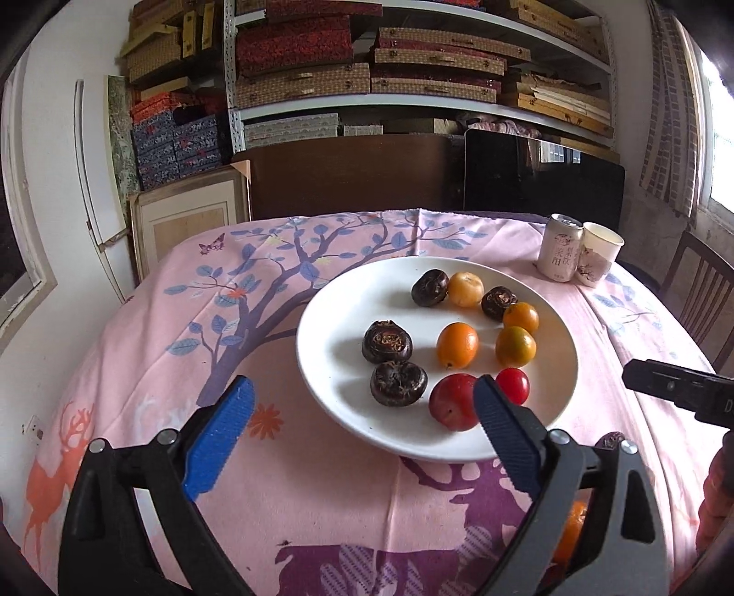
Q: What is the depth value of the drink can at x=561, y=253 in inches? Answer in a sentence.
A: The drink can at x=561, y=253 is at a depth of 12.7 inches.
Q: Estimate the distance from the camera to the surface at x=534, y=359. Report lengths in inches. Answer in a sentence.
A: The camera depth at the surface at x=534, y=359 is 9.0 inches.
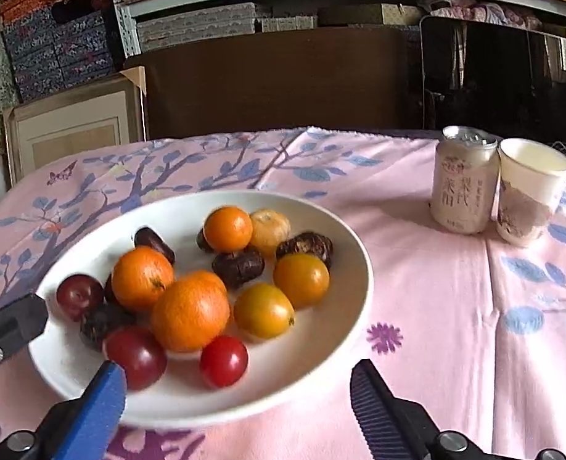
Q: What is the depth value of the drink can at x=465, y=185 in inches? Answer in a sentence.
A: The drink can at x=465, y=185 is at a depth of 12.3 inches.
Q: Estimate the distance from the camera to the surface at x=221, y=192. Report lengths in inches. Answer in a sentence.
A: The camera depth at the surface at x=221, y=192 is 14.6 inches.
